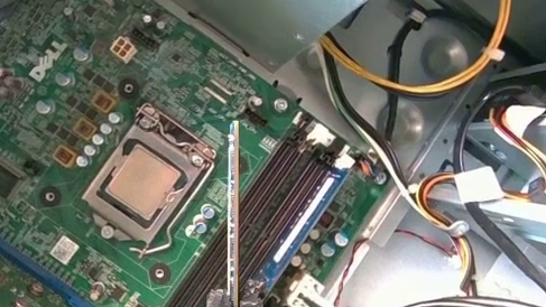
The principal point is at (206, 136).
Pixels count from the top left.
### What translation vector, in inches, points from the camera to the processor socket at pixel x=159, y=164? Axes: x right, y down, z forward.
(-1.0, 0.6, 9.7)

